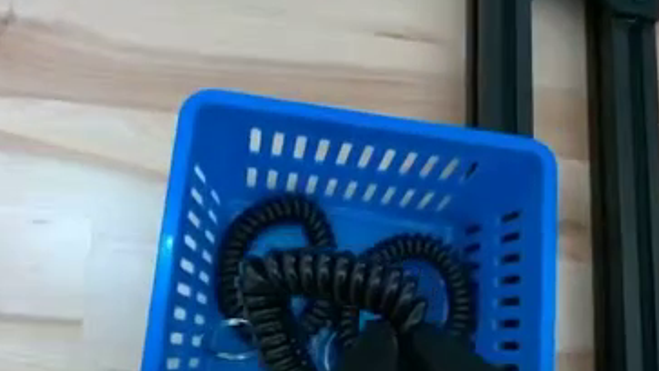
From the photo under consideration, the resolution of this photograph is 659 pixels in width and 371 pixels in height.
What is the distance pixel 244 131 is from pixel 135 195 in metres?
0.062

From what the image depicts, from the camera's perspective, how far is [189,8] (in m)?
0.243

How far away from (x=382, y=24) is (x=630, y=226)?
12.9 centimetres

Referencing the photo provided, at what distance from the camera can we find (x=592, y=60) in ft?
0.854

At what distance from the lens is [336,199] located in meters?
0.221

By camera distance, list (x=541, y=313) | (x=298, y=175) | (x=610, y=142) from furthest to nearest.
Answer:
(x=610, y=142) > (x=298, y=175) > (x=541, y=313)

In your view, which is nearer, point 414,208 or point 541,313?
point 541,313

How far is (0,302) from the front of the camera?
20.3 cm

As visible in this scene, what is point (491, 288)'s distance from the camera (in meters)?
0.199

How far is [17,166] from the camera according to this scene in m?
0.216

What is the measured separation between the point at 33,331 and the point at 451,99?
182mm

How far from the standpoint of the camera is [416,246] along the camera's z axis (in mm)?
218

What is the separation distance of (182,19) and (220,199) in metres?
0.079

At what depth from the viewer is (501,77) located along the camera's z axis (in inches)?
9.27

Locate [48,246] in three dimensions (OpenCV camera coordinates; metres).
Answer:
(-0.099, 0.022, 0.210)

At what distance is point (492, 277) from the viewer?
0.199 m

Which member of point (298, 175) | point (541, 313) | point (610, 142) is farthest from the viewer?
point (610, 142)

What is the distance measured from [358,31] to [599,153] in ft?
0.370

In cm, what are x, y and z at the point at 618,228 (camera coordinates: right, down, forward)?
(11.3, 1.7, 22.7)

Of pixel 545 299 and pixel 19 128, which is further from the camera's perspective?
pixel 19 128

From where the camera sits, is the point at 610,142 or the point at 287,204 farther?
the point at 610,142

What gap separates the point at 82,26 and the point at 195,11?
0.140 feet

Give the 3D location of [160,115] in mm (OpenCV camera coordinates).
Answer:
(-64, -26, 229)
